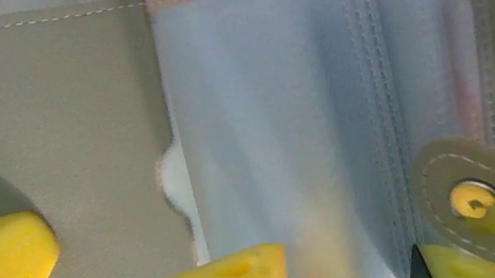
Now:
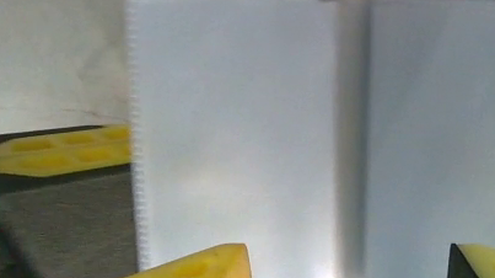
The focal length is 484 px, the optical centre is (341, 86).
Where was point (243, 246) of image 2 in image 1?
on the gripper
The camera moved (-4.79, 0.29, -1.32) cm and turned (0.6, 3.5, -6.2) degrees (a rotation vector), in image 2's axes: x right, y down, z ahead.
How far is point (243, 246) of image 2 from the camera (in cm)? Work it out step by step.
Match in image 1: it moves with the camera, so can't triangulate
Estimated depth ≈ 8.9 cm
